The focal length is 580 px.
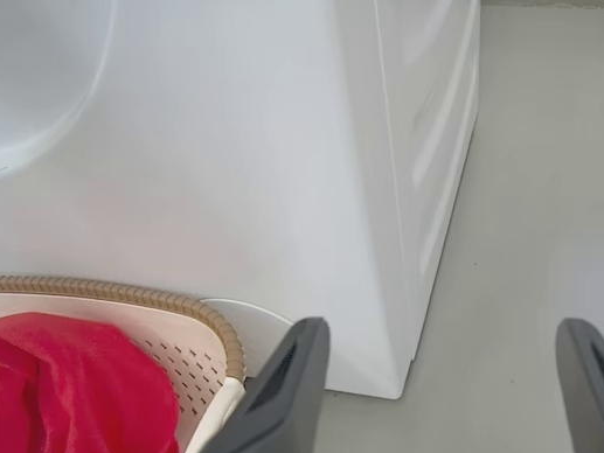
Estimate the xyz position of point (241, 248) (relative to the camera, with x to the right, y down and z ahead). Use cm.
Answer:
(-3.7, 1.4, 37.0)

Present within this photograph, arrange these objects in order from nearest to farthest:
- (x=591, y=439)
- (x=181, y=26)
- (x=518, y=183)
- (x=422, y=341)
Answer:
(x=591, y=439)
(x=181, y=26)
(x=422, y=341)
(x=518, y=183)

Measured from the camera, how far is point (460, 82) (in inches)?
23.43

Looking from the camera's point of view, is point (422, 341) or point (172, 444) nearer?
point (172, 444)

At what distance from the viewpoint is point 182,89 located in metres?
0.30

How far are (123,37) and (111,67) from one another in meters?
0.02

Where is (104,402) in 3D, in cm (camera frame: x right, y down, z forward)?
(-13.5, 12.3, 42.1)

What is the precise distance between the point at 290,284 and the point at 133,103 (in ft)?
0.46

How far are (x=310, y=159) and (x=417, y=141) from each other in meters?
0.13

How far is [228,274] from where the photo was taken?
396mm

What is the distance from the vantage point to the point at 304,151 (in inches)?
11.70

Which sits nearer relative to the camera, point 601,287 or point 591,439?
point 591,439

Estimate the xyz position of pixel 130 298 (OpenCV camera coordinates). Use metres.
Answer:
(-0.121, 0.053, 0.439)

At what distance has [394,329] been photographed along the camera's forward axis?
401 mm

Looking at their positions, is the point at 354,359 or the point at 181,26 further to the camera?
the point at 354,359

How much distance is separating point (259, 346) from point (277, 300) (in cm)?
6.2

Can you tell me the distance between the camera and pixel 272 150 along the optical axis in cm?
30.5

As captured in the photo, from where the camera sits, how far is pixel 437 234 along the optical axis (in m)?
0.54

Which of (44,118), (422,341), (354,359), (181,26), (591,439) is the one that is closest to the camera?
(591,439)

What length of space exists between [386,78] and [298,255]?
0.380 ft

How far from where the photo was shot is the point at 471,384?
0.48 meters

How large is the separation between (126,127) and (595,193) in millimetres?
517

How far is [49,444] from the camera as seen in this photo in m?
0.41
